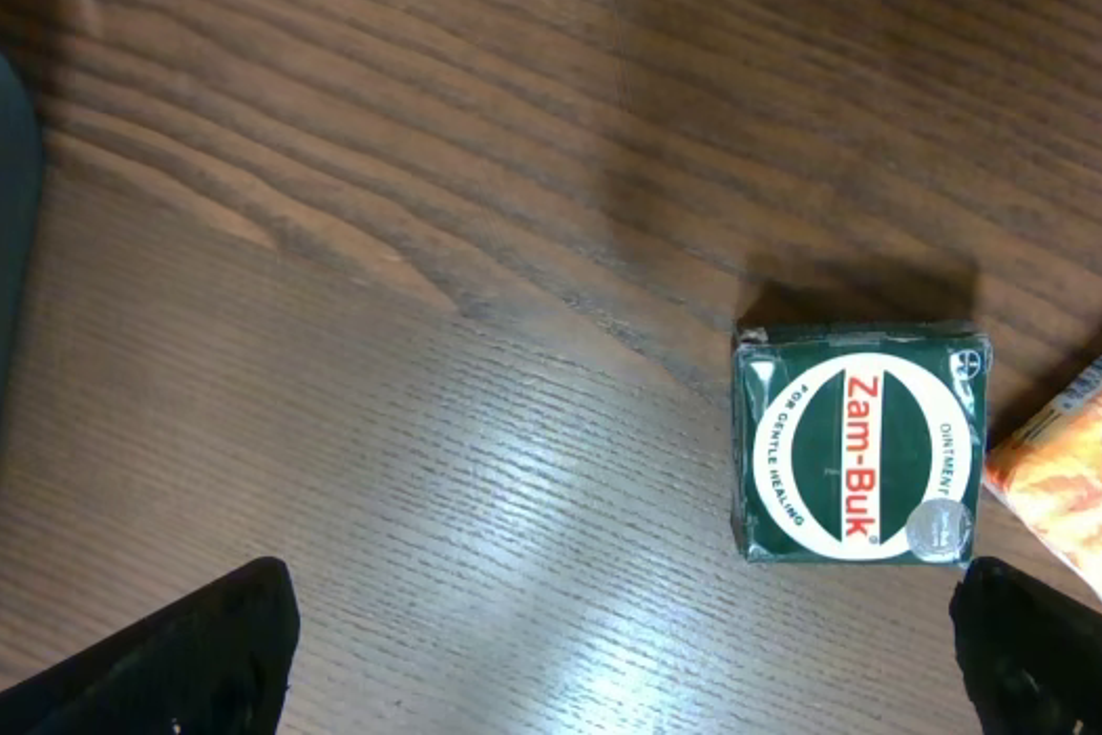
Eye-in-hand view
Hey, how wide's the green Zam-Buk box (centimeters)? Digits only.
6.2

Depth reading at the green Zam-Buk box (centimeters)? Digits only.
17.2

